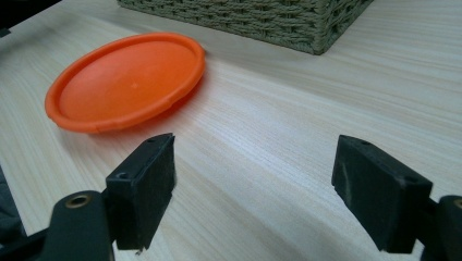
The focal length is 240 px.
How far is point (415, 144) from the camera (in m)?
0.137
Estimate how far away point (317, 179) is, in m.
0.138
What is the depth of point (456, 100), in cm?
14.8
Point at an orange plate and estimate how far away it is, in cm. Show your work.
Pixel: (125, 82)
Endpoints: (47, 113), (203, 51)
Size in pixels = √((203 − 47)² + (113 − 51)²) = 168 px
True size ≈ 15.2 cm
Depth = focal length × true size ÷ size in pixels = 240 × 15.2 ÷ 168 = 21.7 cm
